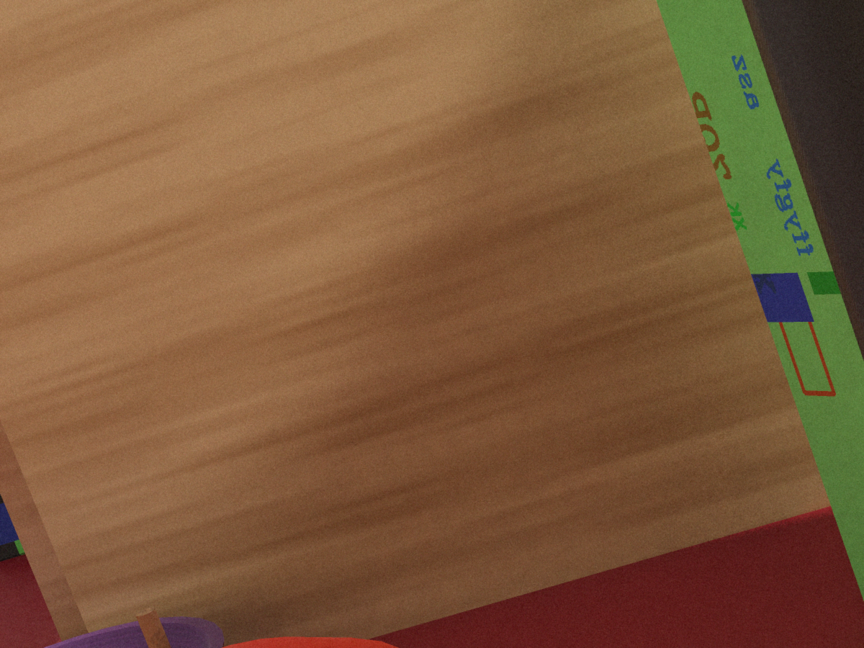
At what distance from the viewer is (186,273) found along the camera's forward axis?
1.769 ft

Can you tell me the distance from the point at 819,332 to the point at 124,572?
18.9cm

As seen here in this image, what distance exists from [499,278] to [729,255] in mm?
49

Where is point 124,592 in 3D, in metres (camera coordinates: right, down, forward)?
(-0.069, 0.060, 0.561)

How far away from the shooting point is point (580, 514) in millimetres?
539

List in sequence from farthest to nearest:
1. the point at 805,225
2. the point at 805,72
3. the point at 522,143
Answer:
the point at 522,143 > the point at 805,225 > the point at 805,72

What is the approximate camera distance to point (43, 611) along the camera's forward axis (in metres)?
0.677

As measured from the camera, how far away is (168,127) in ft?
1.743

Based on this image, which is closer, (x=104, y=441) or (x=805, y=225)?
(x=805, y=225)

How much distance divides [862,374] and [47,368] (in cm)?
19.6

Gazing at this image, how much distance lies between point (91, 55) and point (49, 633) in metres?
0.187

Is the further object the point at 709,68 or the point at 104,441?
the point at 104,441

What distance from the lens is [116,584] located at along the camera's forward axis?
561mm

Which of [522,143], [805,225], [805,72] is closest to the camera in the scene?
[805,72]

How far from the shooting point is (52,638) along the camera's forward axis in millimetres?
649

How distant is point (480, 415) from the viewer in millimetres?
537

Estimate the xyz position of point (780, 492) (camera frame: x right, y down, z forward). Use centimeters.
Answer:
(7.4, 3.6, 53.0)

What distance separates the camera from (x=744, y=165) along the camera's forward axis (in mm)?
440

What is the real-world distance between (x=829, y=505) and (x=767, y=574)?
33 millimetres

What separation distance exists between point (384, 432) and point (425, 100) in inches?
2.89

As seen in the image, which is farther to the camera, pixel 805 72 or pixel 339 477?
pixel 339 477

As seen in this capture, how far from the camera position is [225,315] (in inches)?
21.27

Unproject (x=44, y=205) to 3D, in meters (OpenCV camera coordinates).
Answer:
(-0.083, -0.026, 0.540)
